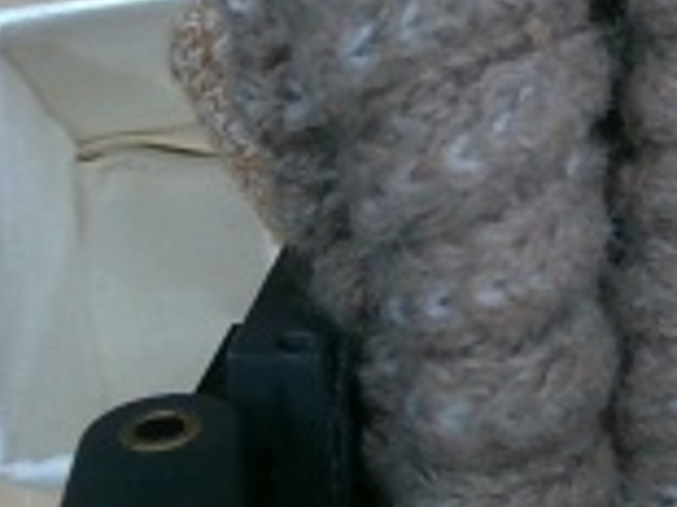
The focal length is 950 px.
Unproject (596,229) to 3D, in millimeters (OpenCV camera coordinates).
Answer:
(20, -2, 70)

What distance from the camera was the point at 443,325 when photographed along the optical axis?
2.62 inches

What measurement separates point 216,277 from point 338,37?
9.15 inches

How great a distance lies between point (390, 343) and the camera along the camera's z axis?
0.070 meters

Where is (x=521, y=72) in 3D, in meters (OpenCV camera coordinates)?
(0.014, -0.013, 0.068)

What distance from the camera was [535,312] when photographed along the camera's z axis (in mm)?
67

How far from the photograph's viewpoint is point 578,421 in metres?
0.069

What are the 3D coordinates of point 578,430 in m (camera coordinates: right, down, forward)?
(0.018, 0.013, 0.069)

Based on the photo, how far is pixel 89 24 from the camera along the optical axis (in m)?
0.214

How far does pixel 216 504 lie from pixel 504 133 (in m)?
0.031

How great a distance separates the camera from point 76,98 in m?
0.258

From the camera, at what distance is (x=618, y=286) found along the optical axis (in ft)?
0.234

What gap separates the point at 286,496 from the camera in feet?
0.248

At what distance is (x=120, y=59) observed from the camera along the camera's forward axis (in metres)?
0.238
